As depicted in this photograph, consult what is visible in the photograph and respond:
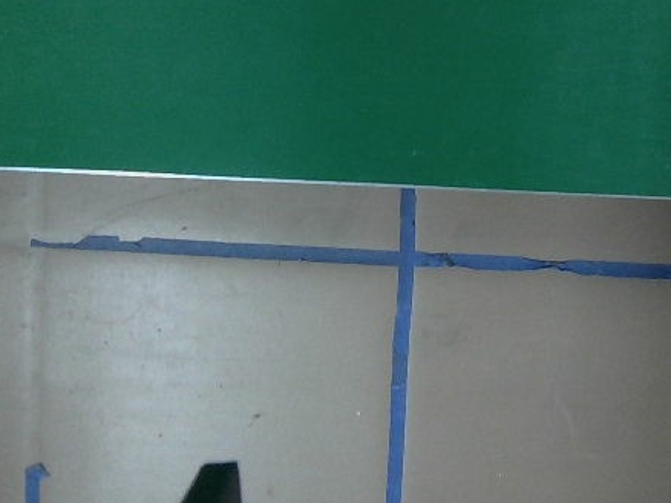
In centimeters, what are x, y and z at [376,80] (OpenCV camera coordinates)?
(2.2, -9.3, 38.0)

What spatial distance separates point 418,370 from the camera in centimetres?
47.1

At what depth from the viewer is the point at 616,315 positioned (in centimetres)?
44.9

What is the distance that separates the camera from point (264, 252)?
47.4 centimetres

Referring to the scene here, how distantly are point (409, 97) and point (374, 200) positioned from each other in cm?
9.8

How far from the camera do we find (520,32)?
36.7 cm

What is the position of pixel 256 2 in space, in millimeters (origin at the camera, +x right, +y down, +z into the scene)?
(-43, -135, 384)

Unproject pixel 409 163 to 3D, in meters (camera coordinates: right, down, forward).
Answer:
(0.040, -0.048, 0.381)

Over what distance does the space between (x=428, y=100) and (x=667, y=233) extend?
188 mm

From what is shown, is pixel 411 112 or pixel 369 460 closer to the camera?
pixel 411 112

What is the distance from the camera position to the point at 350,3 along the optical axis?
377mm

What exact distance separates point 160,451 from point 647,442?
0.327 meters

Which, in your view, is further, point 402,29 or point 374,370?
point 374,370

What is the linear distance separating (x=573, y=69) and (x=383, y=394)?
24.2cm

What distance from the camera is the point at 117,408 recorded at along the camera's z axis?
0.503m

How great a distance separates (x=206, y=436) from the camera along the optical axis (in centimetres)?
49.7

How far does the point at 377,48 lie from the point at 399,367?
8.27 inches

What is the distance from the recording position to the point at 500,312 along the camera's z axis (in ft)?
1.506

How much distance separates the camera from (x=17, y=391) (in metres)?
0.511

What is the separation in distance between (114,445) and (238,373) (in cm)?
10.1
